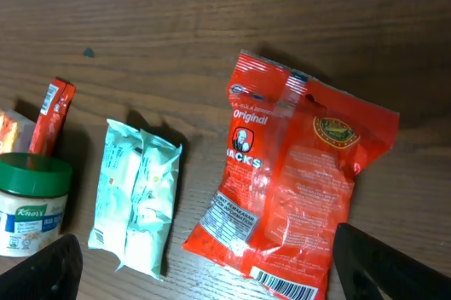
Q: Closer to the jaws, the small orange packet located at x=2, y=136 or is it the red snack bag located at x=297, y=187?
A: the red snack bag
Q: what sideways move puts the gripper in line with the pale green packet located at x=139, y=200?
A: left 0.052 m
Q: Check whether the little jar sits less than 0.3 m away from the jaw tips. Yes or no?
A: yes
Q: How far past the fingertips, in the pointing direction, is the pale green packet located at x=139, y=200?
A: roughly 0.123 m
Q: In gripper-forward terms, how far away is the thin red stick packet located at x=54, y=111 from the tips?
A: roughly 0.212 m
